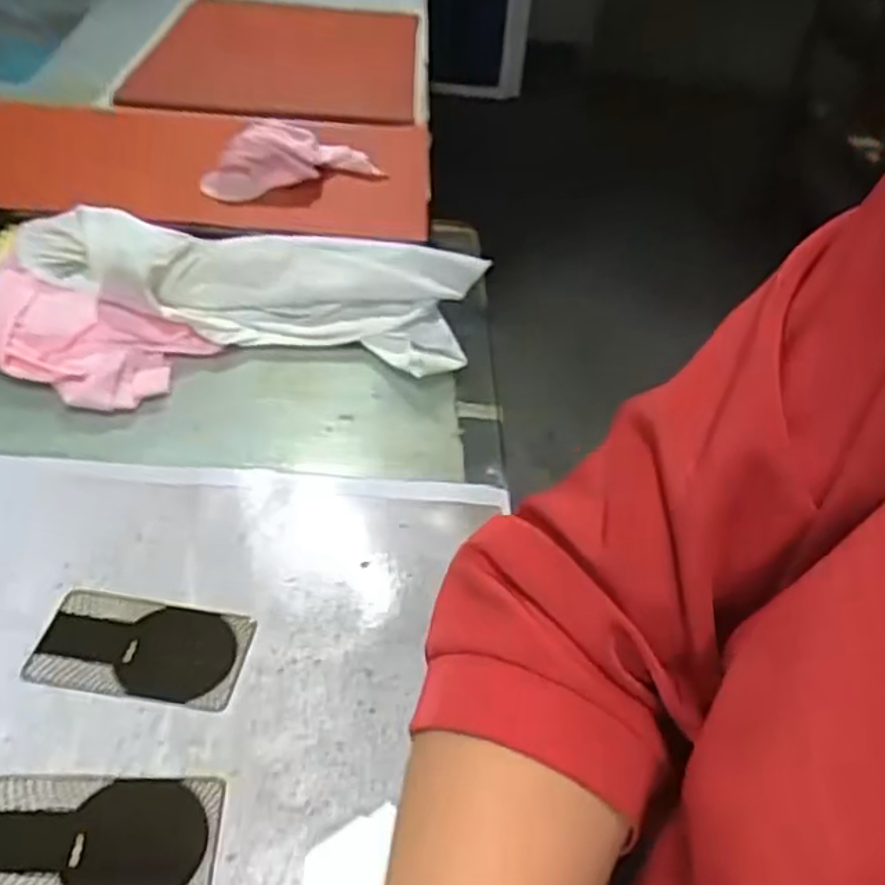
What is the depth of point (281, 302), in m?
0.546
